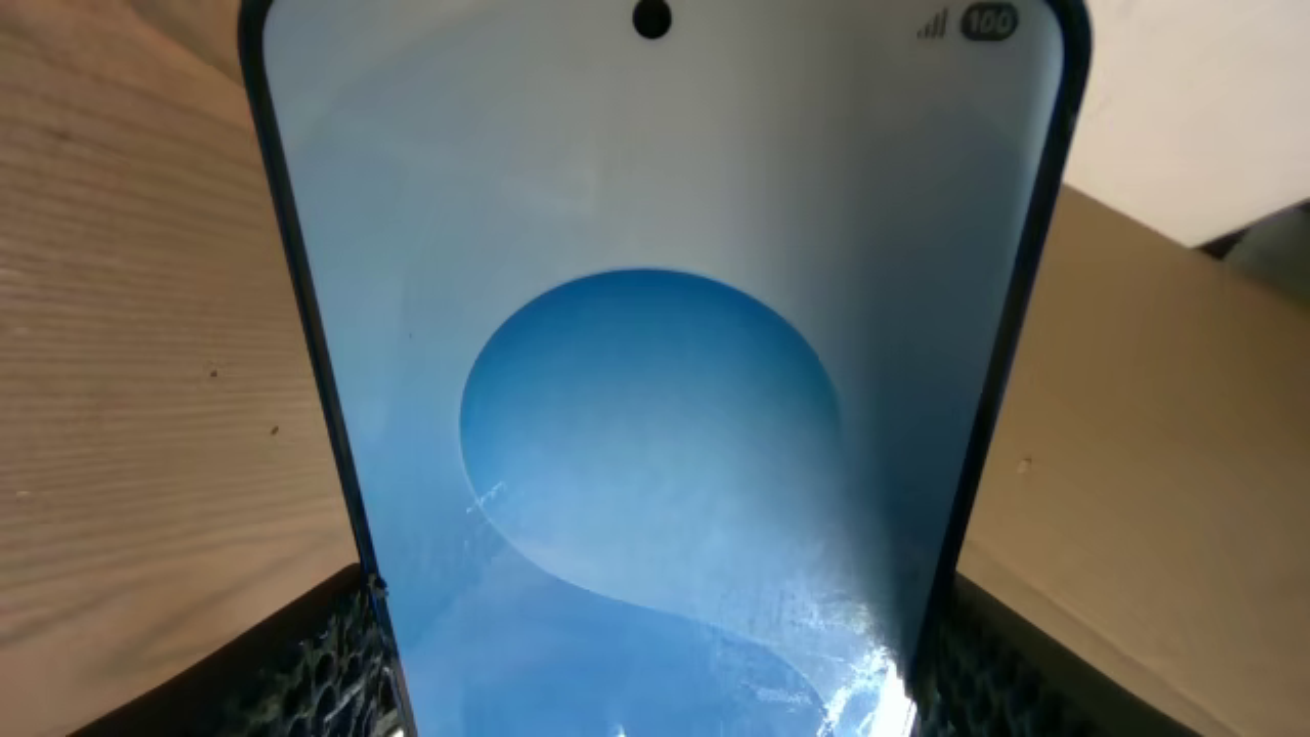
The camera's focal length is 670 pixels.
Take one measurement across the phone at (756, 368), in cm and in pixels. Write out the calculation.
True size: about 7.7 cm
Edges: (316, 368), (1006, 368)
Size in the image = 1006 - 316 = 690 px
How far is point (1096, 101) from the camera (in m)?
0.598
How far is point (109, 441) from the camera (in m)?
0.201
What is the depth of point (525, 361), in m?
0.074
